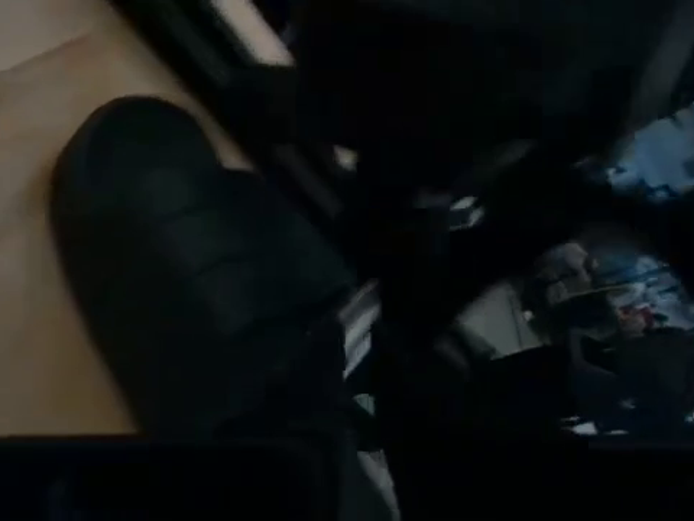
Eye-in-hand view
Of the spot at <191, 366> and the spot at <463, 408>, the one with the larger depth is the spot at <191, 366>.
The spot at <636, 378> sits 396mm from the camera.
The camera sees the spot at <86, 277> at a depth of 163mm.
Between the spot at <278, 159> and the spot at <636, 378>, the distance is 337mm.
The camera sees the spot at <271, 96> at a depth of 297mm.
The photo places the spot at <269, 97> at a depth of 297mm.
